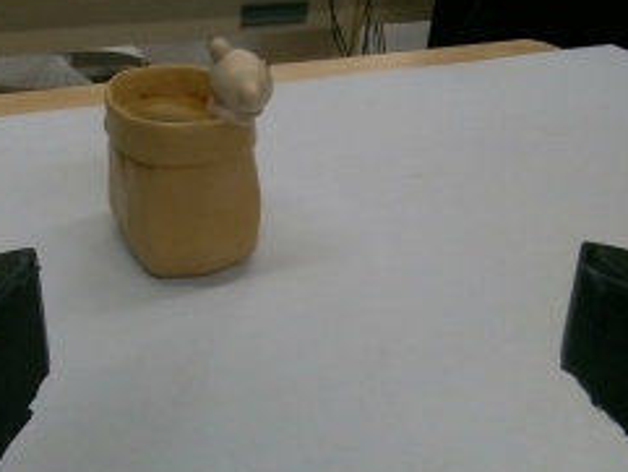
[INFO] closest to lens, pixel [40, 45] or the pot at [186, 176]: the pot at [186, 176]
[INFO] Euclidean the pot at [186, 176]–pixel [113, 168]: 2 inches
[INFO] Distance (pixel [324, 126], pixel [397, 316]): 8 inches
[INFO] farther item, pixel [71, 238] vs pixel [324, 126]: pixel [324, 126]
